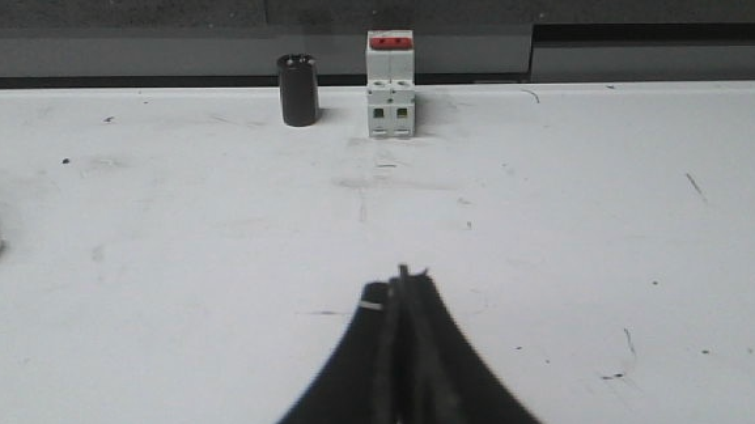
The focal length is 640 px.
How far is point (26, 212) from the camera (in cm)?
42.3
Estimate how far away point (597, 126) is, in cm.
50.7
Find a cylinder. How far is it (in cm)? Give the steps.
Pixel: (296, 68)
Opposite edges: (295, 53), (301, 126)
Apparent span = √((301 - 295)² + (126 - 53)²) = 73 px
Real span ≈ 5.7 cm
Distance = focal length · real span / apparent span = 640 · 5.7 / 73 = 50.0 cm
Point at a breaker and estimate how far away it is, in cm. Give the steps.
Pixel: (389, 50)
Opposite edges: (368, 83), (412, 83)
Apparent span = 412 - 368 = 44 px
Real span ≈ 3.3 cm
Distance = focal length · real span / apparent span = 640 · 3.3 / 44 = 48.0 cm
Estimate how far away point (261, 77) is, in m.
0.582
